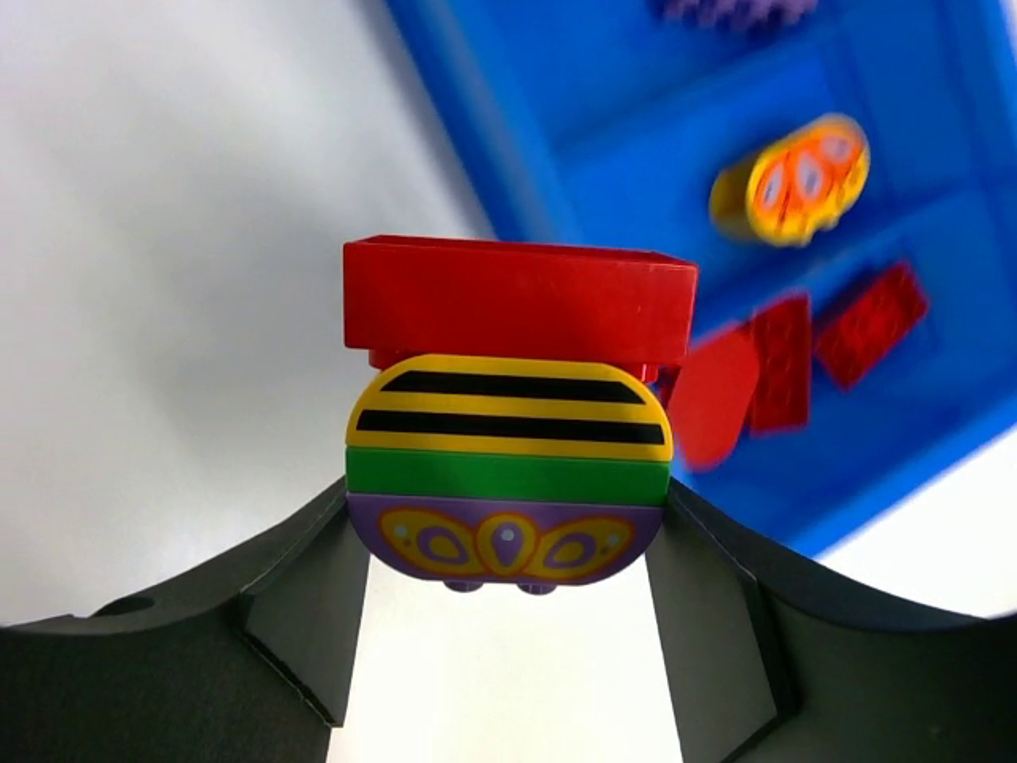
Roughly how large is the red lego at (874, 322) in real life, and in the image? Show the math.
True size ≈ 6.4 cm
Edges: (826, 368), (917, 282)
Size in pixels = √((917 − 826)² + (368 − 282)²) = 125 px
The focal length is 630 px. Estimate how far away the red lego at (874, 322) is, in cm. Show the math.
Depth = focal length × true size / size in pixels = 630 × 6.4 / 125 = 32.3 cm
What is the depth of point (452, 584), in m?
0.131
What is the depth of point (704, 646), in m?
0.099
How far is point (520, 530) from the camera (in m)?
0.123
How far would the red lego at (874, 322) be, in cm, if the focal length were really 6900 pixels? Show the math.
Depth = focal length × true size / size in pixels = 6900 × 6.4 / 125 = 353.3 cm
